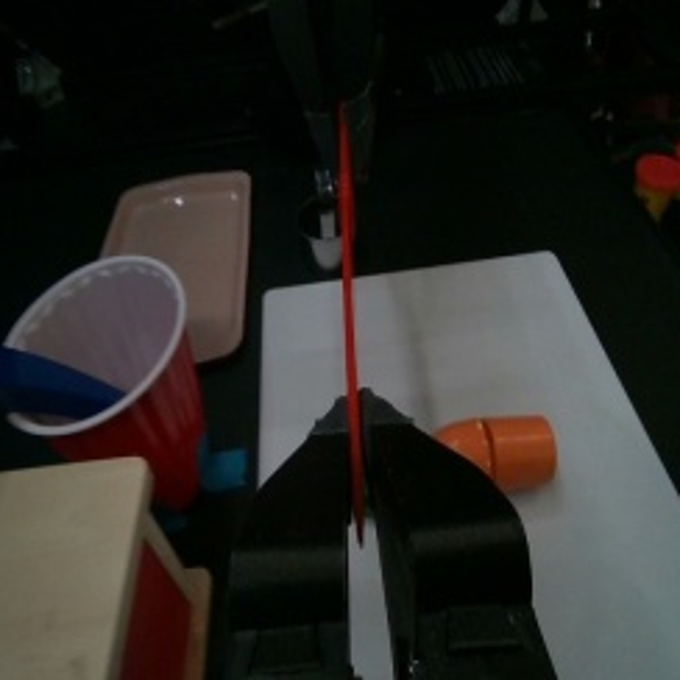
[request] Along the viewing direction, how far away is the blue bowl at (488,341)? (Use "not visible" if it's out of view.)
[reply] not visible
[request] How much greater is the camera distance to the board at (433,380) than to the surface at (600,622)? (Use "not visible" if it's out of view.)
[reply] The board at (433,380) sits 8.6 cm further back.
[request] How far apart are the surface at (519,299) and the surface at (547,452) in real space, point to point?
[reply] Approximately 12.5 cm.
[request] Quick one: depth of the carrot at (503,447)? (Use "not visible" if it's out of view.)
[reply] Its depth is about 24.9 cm.
